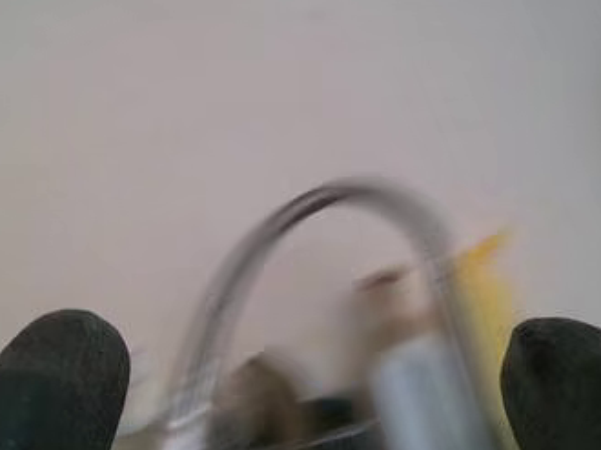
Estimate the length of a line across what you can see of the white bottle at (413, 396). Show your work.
True size ~ 6.4 cm
Opposite edges: (375, 409), (461, 381)
Apparent size = sqrt((461 - 375)**2 + (409 - 381)**2) = 90 px
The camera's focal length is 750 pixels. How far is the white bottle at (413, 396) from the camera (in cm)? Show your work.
Depth = focal length * true size / apparent size = 750 * 6.4 / 90 = 53.3 cm
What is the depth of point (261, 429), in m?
0.516
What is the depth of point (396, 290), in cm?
56.2
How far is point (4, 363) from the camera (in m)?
0.078
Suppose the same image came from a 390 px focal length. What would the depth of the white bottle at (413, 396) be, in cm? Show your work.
Depth = focal length * true size / apparent size = 390 * 6.4 / 90 = 27.7 cm
